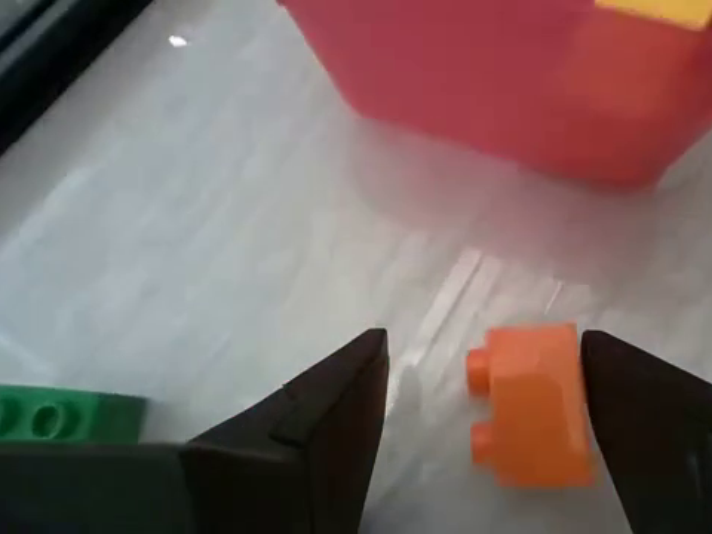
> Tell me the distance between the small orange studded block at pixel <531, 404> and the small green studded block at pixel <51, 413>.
Roughly 11.3 centimeters.
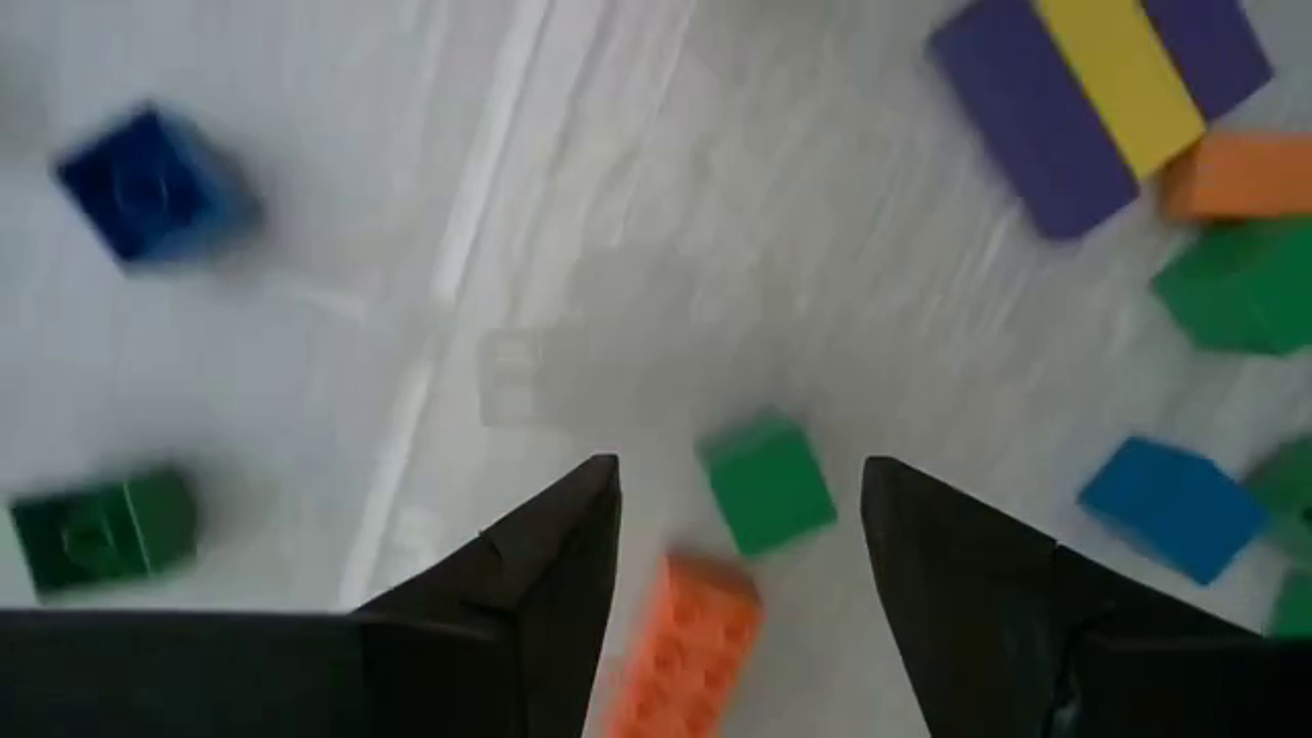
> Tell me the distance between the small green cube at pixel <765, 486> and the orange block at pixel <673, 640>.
Roughly 5.6 centimeters.
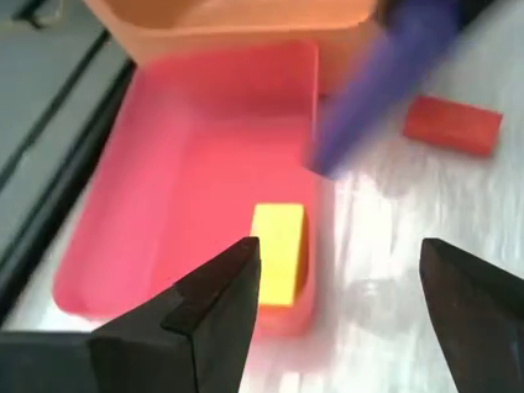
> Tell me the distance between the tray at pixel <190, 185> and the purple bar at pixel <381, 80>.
Roughly 20.6 centimeters.
